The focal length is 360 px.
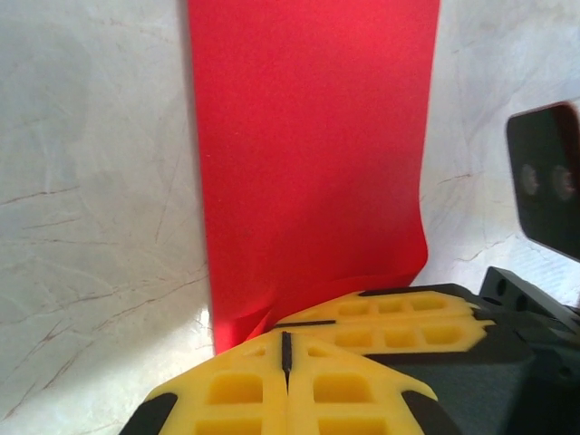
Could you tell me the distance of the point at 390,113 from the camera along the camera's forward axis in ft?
0.408

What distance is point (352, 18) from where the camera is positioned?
0.104 metres

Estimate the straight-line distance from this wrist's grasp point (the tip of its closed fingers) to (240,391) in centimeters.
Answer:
2.4

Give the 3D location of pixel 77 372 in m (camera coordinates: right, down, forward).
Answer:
(-0.050, 0.037, 0.085)

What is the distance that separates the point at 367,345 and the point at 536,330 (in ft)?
0.142

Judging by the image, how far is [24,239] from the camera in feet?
0.233

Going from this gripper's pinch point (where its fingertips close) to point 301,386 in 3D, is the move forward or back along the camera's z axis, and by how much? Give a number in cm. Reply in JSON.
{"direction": "back", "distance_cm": 2.9}

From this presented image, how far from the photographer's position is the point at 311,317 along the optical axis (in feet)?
0.384

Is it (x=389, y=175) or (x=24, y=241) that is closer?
(x=24, y=241)

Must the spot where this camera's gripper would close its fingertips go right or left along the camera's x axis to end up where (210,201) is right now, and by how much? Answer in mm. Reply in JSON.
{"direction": "left", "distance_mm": 20}

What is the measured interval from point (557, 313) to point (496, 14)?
0.120 metres

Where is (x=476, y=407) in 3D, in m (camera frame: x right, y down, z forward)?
(0.044, 0.044, 0.081)

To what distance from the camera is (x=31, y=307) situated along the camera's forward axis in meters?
0.075

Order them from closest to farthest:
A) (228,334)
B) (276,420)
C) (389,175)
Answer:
1. (276,420)
2. (228,334)
3. (389,175)

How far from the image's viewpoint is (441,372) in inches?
3.19

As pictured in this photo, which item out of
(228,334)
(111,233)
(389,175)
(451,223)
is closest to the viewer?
(111,233)

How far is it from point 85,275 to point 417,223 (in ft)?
0.408

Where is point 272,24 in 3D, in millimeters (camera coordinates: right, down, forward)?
(-3, -49, 90)

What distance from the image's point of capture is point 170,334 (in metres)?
0.097

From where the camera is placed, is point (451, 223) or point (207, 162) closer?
point (207, 162)

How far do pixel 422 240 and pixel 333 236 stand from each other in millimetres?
56

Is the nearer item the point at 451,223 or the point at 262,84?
the point at 262,84

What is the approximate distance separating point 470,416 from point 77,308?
9.4cm

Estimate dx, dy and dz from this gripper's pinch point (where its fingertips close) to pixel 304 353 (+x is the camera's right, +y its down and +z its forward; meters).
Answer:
(0.004, -0.006, -0.016)

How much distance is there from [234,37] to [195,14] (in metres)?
0.010

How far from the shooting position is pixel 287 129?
0.101 m

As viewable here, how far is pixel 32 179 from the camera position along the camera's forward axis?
0.227 feet
